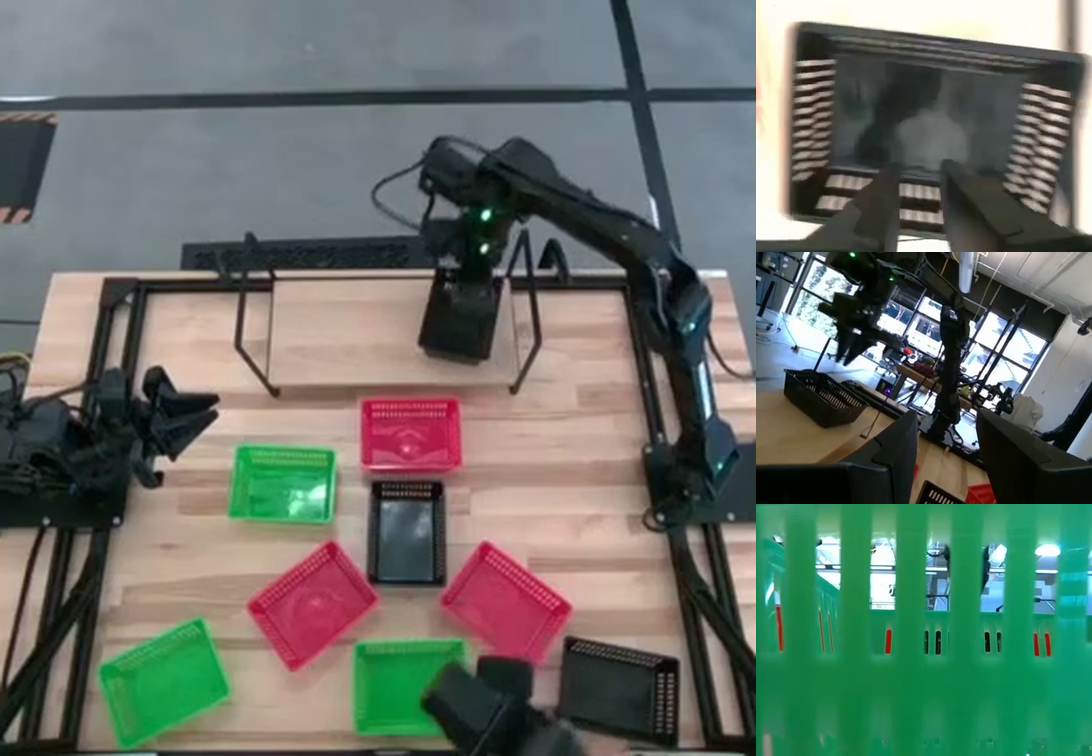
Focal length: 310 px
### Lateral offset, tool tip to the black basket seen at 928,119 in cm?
2.1 centimeters right

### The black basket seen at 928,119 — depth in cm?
25.4 centimeters

